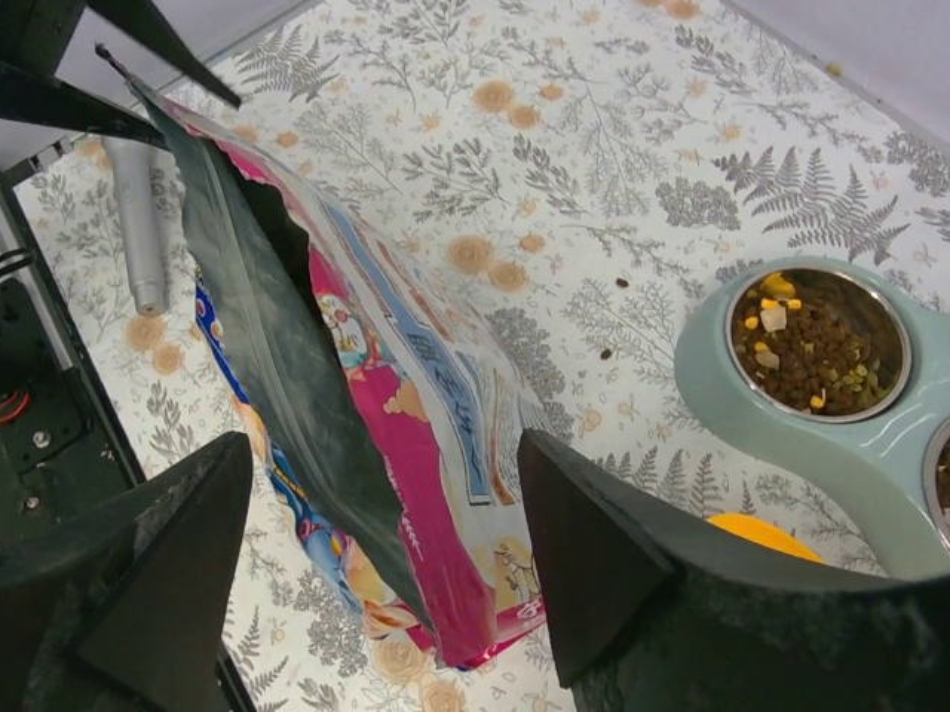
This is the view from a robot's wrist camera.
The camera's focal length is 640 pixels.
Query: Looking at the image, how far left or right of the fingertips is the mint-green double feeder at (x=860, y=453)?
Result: It's 30.2 cm to the right.
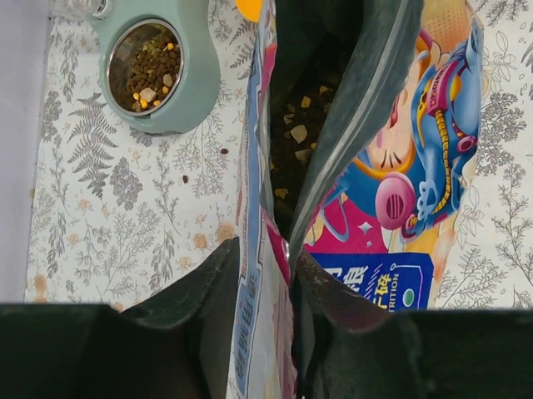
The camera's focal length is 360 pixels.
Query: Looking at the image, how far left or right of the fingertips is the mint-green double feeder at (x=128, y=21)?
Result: It's 16.9 cm to the left.
